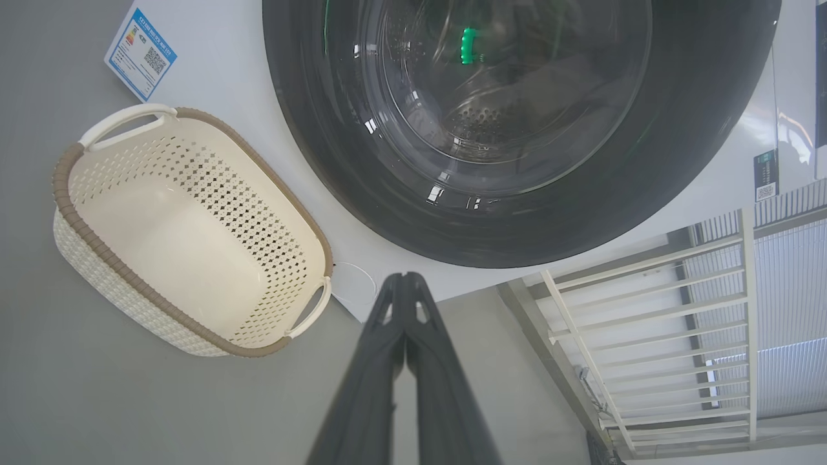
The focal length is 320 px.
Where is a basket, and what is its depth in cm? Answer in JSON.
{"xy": [188, 234], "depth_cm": 44.6}
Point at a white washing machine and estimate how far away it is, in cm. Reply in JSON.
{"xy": [498, 137], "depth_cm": 39.3}
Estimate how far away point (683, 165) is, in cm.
30.7
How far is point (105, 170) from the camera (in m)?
0.327
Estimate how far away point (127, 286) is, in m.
0.256
